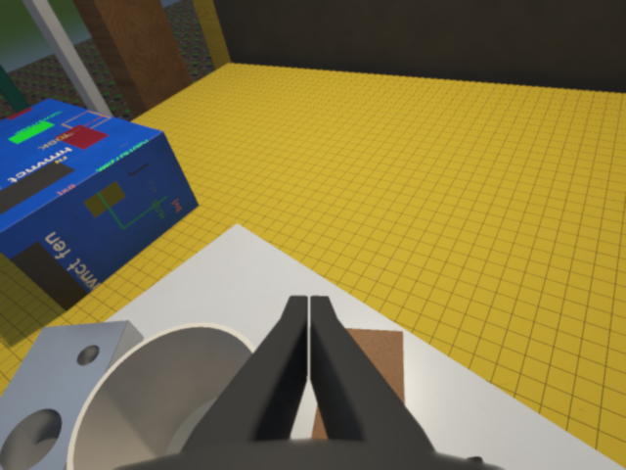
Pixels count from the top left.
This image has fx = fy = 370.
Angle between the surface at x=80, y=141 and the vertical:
90°
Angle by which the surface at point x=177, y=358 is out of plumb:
2°
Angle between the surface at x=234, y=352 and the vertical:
2°
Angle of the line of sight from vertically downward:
47°
